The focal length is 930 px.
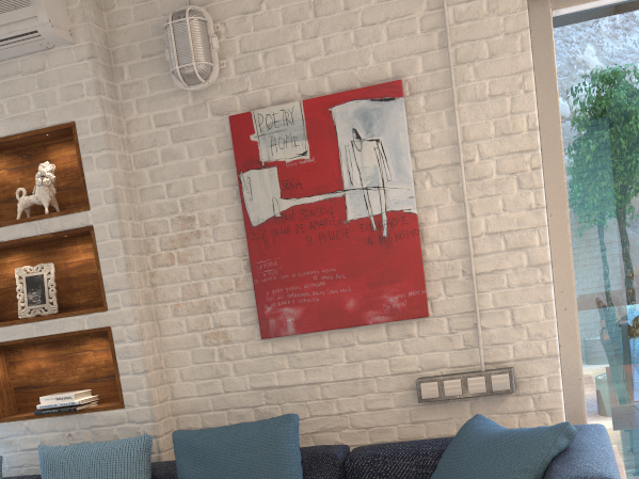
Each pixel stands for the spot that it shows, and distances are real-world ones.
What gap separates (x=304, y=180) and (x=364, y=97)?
41cm

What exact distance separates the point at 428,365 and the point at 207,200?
47.7 inches

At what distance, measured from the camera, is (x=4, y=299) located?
14.7 feet

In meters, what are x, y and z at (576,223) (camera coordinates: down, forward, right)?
(-0.06, 3.95, 1.04)

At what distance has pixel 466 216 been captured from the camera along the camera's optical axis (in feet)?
12.9

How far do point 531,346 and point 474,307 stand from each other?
29 centimetres

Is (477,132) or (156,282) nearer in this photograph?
(477,132)

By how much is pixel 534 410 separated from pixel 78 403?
2.02 meters

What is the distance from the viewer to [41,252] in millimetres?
4429

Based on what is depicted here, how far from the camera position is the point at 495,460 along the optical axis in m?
3.13

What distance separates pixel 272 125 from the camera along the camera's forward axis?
4.13m

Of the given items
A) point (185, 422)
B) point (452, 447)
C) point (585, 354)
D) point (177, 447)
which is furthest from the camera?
point (185, 422)

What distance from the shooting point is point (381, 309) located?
4.00 m

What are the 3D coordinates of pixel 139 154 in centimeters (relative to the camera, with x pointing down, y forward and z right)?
(-37, 432, -80)

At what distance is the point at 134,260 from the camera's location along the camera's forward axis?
165 inches

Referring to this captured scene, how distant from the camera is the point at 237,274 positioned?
419 centimetres

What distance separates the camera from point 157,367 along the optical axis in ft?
13.8

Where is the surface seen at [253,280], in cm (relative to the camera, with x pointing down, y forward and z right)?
(17, 414, -29)

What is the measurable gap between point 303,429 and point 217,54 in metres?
1.62

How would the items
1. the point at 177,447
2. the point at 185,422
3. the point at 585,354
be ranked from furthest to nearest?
1. the point at 185,422
2. the point at 585,354
3. the point at 177,447

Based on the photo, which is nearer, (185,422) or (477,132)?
(477,132)

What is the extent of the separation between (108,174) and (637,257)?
224 centimetres
